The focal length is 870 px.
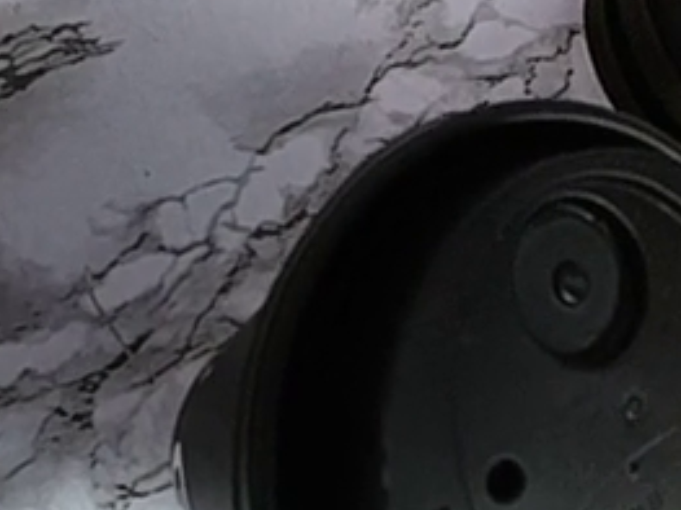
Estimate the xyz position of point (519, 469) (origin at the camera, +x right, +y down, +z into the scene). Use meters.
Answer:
(0.019, 0.022, 0.087)

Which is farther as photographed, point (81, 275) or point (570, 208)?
point (81, 275)

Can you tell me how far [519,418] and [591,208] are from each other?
2.6cm

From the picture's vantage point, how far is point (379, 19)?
0.804 ft

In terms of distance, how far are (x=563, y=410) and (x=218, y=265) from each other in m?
0.131

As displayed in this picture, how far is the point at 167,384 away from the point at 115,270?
0.096 ft

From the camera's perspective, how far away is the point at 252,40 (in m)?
0.228

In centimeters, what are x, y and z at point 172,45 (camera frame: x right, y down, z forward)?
(-4.3, -5.4, 21.9)

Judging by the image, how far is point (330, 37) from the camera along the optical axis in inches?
9.33

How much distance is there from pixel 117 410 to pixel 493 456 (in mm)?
125

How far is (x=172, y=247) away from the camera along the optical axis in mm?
206

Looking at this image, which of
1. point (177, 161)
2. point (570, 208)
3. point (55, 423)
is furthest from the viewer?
point (177, 161)

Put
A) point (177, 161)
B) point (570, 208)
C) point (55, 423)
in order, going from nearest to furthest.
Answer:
point (570, 208) < point (55, 423) < point (177, 161)

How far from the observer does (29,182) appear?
0.196 m

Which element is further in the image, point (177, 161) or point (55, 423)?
point (177, 161)

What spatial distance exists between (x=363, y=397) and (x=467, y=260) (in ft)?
0.058

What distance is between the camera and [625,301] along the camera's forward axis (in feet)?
0.321

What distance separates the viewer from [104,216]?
0.201 metres

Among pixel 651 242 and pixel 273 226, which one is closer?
pixel 651 242

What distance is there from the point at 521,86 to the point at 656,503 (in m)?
0.184

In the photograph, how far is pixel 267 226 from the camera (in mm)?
216

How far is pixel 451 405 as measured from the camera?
3.36 inches

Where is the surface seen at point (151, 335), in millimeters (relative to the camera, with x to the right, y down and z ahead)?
(-44, 18, 198)
